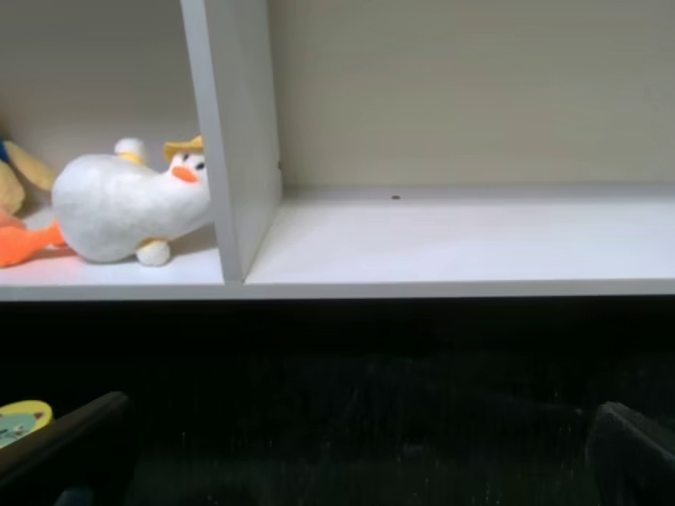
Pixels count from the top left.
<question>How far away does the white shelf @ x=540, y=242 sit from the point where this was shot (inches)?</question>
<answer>Around 14.5 inches.</answer>
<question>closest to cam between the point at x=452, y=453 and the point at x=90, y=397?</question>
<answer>That's the point at x=452, y=453.</answer>
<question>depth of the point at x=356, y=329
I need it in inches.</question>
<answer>Around 16.0 inches.</answer>
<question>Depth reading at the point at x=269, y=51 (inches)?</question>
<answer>Looks like 16.4 inches.</answer>
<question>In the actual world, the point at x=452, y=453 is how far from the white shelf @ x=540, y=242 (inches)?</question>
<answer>Just about 7.0 inches.</answer>
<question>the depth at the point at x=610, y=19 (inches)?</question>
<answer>The depth is 15.8 inches.</answer>
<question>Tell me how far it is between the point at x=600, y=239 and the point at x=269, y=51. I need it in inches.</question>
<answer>Close to 12.5 inches.</answer>
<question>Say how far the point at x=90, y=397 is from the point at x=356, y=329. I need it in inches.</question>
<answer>Approximately 8.2 inches.</answer>
